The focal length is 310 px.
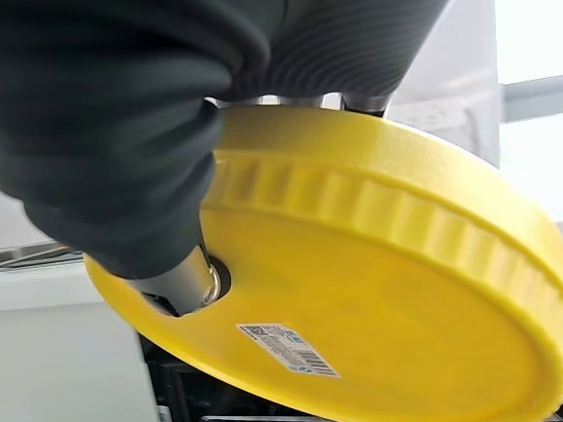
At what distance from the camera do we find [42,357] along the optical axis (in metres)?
0.41

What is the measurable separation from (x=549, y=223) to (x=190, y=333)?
180 mm

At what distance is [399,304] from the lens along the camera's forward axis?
0.11 metres

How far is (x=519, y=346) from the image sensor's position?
0.10m

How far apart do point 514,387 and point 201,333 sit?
15.7 cm

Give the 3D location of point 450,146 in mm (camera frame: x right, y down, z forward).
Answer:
(46, -17, 86)

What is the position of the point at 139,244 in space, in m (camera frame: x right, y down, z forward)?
(-0.028, 0.007, 0.059)

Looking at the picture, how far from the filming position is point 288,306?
134mm

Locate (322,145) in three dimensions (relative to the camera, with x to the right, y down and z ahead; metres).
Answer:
(0.010, -0.017, 0.080)

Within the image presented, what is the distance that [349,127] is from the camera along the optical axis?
3.30 inches

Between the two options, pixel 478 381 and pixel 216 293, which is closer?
pixel 216 293

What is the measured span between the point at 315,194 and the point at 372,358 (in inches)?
4.58

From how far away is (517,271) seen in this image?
7.8 centimetres

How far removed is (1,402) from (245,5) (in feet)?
2.15

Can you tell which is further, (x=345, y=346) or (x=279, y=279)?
(x=345, y=346)

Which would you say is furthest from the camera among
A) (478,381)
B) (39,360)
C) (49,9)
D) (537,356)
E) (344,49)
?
(39,360)

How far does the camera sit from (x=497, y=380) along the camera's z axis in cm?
13.1

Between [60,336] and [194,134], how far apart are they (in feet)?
1.59

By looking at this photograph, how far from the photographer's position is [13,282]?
34.2cm

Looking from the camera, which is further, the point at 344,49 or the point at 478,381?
the point at 478,381

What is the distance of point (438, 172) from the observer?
0.08 metres

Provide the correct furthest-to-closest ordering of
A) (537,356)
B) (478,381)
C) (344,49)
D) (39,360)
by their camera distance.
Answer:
(39,360) > (478,381) > (537,356) > (344,49)
